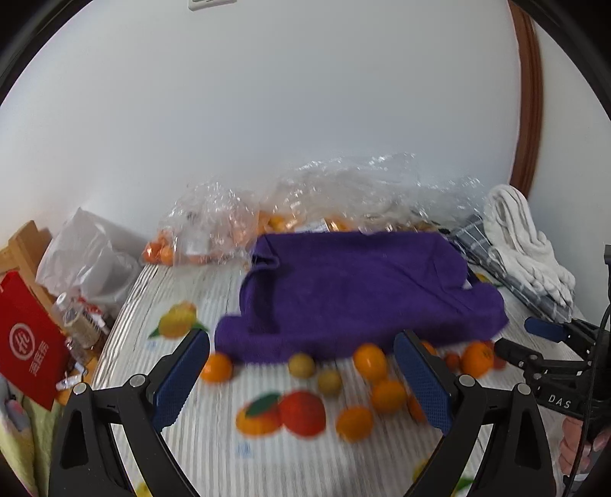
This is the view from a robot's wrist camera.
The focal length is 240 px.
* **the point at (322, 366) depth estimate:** 230 millimetres.
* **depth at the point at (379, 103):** 354 millimetres.
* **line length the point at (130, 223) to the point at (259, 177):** 335 millimetres.
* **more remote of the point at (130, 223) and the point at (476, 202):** The point at (130, 223).
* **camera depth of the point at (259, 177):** 427 millimetres.
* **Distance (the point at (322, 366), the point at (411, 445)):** 126 millimetres.
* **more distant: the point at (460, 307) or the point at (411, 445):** The point at (460, 307).
